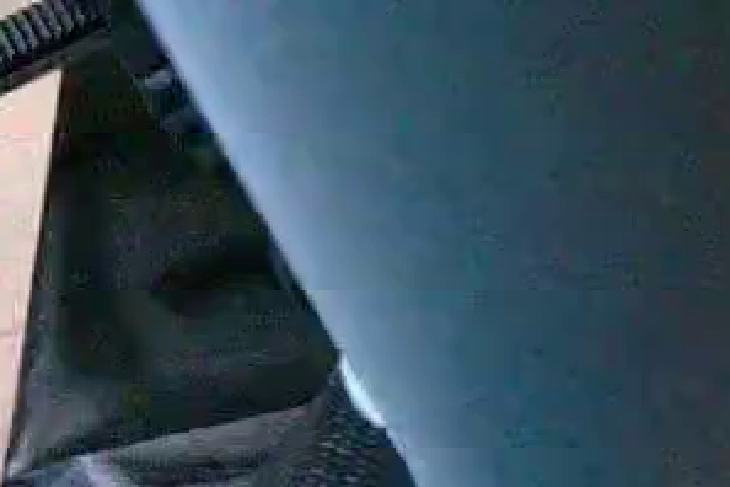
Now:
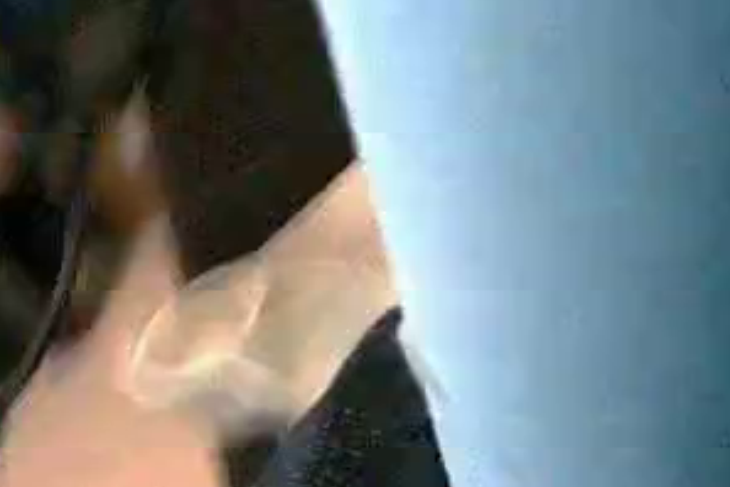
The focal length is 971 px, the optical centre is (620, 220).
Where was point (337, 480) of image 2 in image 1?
on the gripper
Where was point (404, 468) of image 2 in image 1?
on the gripper
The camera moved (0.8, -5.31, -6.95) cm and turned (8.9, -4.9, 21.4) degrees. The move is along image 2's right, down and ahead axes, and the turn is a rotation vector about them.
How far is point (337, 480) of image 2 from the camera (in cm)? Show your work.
Same point in image 1: it moves with the camera, so can't triangulate
Estimated depth: about 7.2 cm
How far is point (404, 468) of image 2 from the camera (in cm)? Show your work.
Same point in image 1: it moves with the camera, so can't triangulate
Estimated depth: about 7.5 cm
